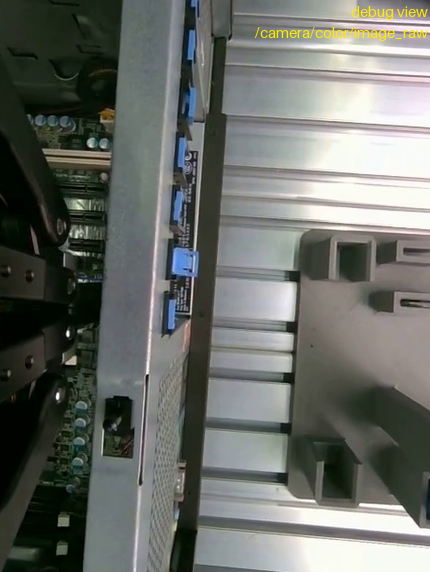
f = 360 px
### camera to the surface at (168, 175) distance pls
5.0 inches.

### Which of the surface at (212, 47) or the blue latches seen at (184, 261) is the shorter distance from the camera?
The blue latches seen at (184, 261).

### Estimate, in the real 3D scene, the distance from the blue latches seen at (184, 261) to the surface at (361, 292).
7.1 inches.

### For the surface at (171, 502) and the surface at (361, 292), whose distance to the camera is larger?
The surface at (361, 292).

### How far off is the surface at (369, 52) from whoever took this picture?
11.0 inches.

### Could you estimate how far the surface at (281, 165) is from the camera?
11.1 inches.

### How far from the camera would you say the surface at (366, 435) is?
10.9 inches.

